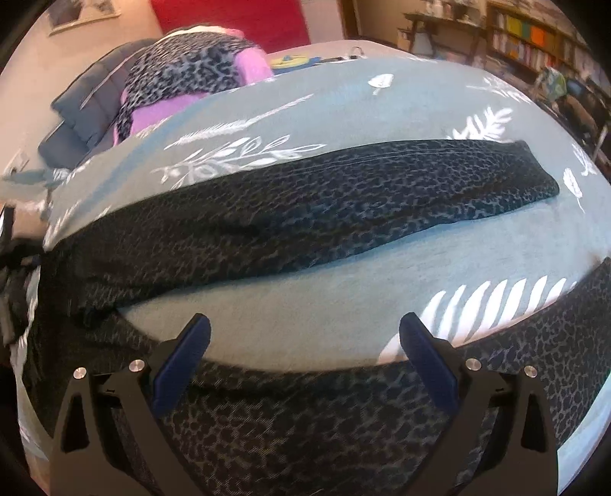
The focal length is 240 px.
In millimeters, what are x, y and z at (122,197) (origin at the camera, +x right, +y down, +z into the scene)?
(-344, -101, 341)

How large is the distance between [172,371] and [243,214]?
0.594 ft

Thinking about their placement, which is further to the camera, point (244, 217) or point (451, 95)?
point (451, 95)

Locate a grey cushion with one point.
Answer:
(84, 114)

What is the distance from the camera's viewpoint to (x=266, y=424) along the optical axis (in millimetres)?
126

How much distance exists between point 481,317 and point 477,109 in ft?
1.29

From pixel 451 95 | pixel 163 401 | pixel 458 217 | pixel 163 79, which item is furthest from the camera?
pixel 163 79

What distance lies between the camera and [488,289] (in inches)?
5.79

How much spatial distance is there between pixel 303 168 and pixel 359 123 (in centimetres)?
13.0

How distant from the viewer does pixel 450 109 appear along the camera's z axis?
0.959 feet

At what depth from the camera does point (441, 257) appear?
17.5 cm

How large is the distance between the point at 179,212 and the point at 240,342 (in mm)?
183

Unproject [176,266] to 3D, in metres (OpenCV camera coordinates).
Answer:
(-0.124, 0.016, 0.207)

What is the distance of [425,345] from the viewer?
0.08 metres

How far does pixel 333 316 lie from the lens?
0.17 m

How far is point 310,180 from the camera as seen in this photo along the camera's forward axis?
247 millimetres

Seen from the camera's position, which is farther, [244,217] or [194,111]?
[194,111]

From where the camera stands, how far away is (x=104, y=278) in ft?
0.69
